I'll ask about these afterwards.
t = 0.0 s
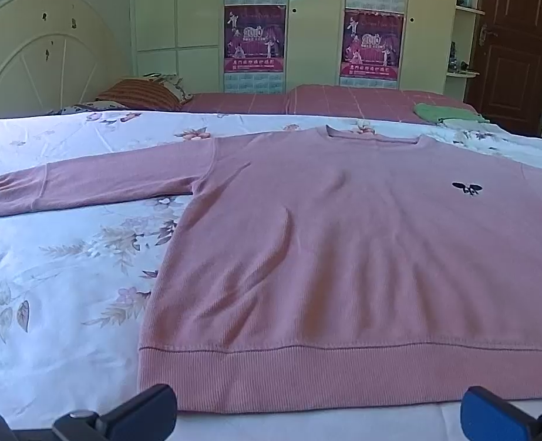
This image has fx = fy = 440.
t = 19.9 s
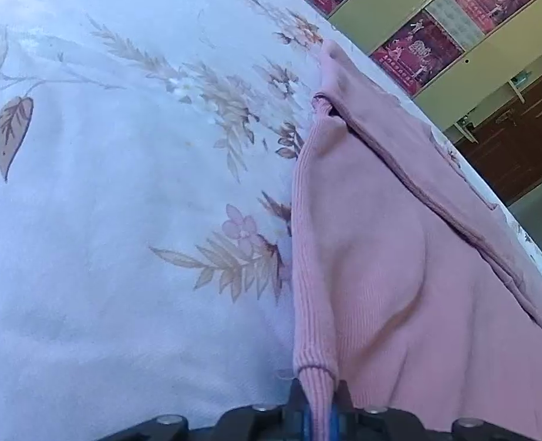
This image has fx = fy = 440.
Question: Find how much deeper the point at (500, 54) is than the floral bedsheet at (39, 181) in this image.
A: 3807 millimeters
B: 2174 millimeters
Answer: B: 2174 millimeters

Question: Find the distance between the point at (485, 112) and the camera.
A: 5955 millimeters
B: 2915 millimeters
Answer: B: 2915 millimeters

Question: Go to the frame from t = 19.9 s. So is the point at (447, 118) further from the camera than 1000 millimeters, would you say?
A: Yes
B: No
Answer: A: Yes

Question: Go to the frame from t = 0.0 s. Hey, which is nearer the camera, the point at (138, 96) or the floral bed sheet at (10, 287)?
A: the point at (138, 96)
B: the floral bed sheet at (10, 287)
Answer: B: the floral bed sheet at (10, 287)

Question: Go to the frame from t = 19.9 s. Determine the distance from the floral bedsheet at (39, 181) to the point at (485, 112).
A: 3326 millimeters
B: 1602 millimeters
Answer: A: 3326 millimeters

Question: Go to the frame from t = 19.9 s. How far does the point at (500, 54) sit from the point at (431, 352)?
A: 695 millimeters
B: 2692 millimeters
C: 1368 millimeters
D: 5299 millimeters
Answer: B: 2692 millimeters

